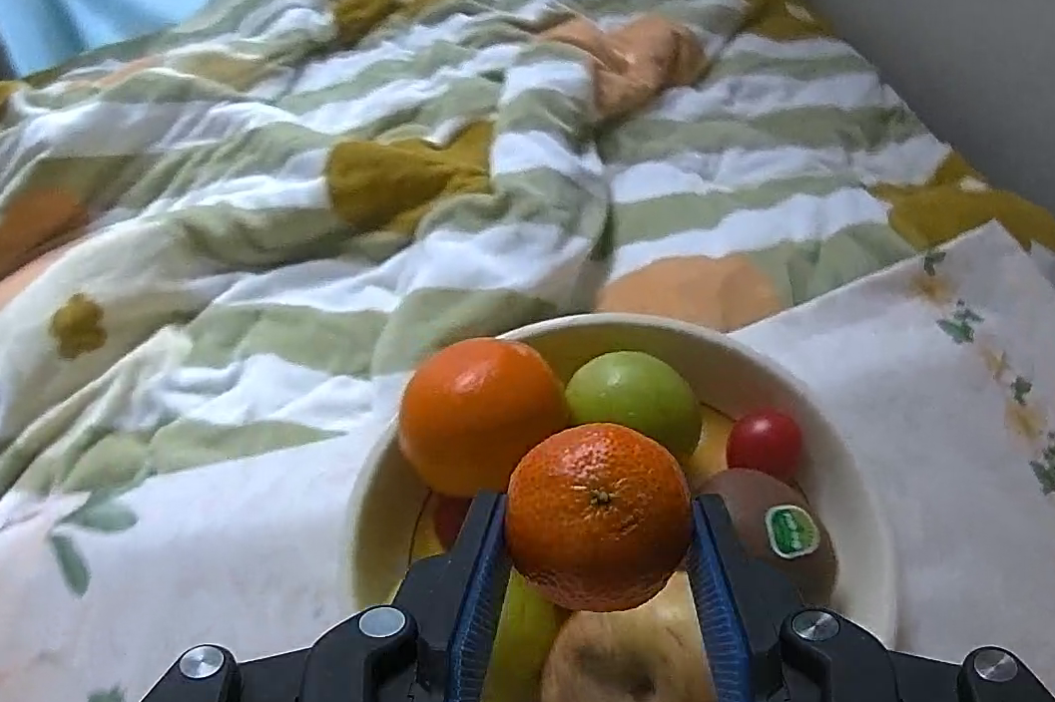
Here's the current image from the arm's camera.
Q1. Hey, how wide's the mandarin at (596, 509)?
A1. 3.3 centimeters.

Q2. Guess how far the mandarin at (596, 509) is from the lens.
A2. 10.2 centimeters.

